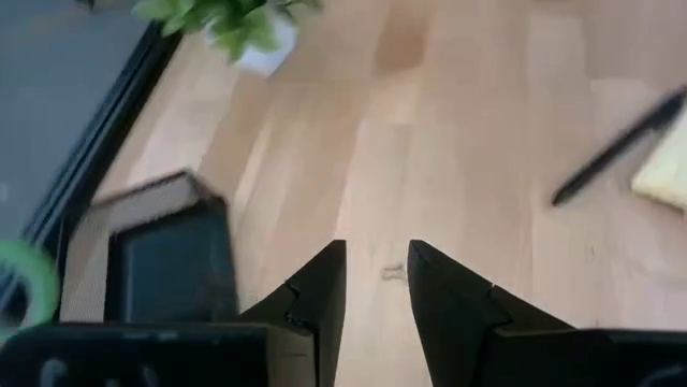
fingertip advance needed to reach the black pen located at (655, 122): 6.3 inches
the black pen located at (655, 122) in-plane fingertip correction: 8.5 inches right, 0.8 inches up
